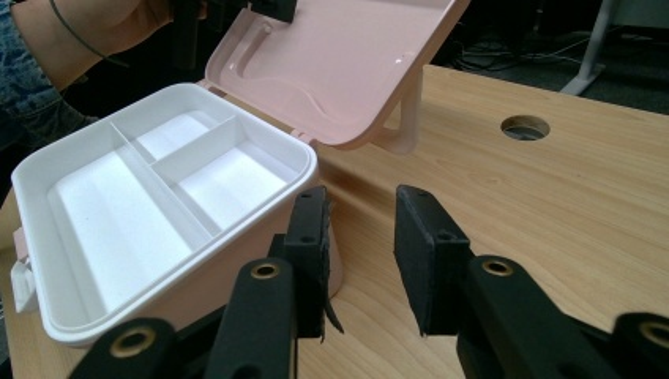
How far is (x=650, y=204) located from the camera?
289 millimetres

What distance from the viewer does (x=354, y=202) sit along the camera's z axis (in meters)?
0.355

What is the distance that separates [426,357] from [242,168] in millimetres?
189

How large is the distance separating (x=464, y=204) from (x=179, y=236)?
24.9 centimetres

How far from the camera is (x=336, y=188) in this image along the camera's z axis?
37.5 centimetres

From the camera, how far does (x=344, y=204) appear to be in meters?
0.356

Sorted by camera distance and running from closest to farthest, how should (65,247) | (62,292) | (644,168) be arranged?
(62,292) → (65,247) → (644,168)

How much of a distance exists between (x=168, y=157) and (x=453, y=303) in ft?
0.753

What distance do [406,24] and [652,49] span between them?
6.647 feet

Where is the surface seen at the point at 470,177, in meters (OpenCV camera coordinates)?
(0.140, -0.012, 0.349)

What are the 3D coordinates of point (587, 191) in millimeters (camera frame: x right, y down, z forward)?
(231, 2, 309)

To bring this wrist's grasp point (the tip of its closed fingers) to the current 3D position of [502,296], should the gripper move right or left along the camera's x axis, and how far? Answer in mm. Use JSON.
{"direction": "right", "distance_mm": 20}

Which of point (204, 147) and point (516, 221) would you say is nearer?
point (204, 147)

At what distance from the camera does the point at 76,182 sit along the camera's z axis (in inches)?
11.20

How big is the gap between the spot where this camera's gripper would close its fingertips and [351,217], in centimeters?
23.0

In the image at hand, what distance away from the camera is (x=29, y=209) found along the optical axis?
8.94 inches

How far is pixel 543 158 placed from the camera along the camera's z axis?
349mm

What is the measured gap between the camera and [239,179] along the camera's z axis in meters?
0.248

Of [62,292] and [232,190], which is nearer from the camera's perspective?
[62,292]

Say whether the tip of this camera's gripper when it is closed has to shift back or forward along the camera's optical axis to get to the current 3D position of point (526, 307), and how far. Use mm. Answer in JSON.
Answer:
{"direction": "back", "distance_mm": 56}

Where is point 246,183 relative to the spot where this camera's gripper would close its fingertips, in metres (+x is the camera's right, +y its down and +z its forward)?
(-0.070, -0.010, 0.130)

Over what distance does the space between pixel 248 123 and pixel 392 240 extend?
0.161 meters

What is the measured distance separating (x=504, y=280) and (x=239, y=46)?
358 mm

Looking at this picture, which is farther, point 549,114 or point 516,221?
point 549,114

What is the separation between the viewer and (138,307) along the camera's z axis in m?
0.153

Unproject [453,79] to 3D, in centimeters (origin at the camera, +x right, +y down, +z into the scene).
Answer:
(17.1, -15.7, 49.0)

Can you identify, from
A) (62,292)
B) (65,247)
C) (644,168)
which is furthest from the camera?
(644,168)
